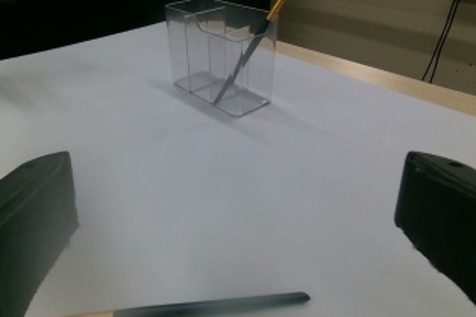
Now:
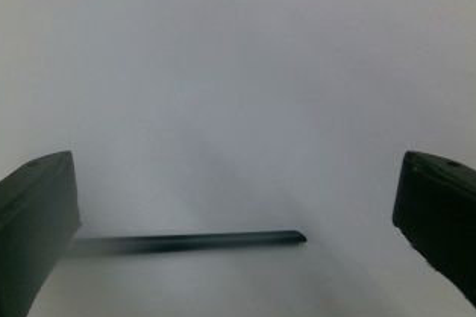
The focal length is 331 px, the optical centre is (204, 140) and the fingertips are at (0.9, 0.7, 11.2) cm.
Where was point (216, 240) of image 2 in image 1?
[223, 304]
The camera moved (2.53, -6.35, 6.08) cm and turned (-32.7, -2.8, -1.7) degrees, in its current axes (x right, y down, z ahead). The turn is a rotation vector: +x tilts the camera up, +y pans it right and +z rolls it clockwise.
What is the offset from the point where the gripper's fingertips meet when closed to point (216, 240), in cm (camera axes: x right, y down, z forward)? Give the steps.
Same point in image 1: (223, 304)
Lens distortion: small
Corrected for the turn = (223, 304) rotated by (32.7, 2.8, 1.7) degrees = (235, 104)
Disparity in y = 104 - 240 = -136 px
Pixels from centre = 104 - 140 = -36 px
Depth = (focal length · move down - pixels from centre · move ahead) / disparity = (331 · (-6.35) - (-36) · 6.08) / (-136) = (-2101.85 - (-218.88)) / (-136) = -1882.97 / (-136) = 13.8 cm
Right of the camera = (x - centre x) · depth / focal length = (216 - 204) · 13.8 / 331 = 0.5 cm
Down from the camera = (y - centre y) · depth / focal length = (240 - 140) · 13.8 / 331 = 4.2 cm
From the fingertips = (right, down, depth) - fingertips = (0.5, 4.2, 13.8) - (0.9, 0.7, 11.2) = (-0.4, 3.5, 2.6) cm
Between the fingers? no
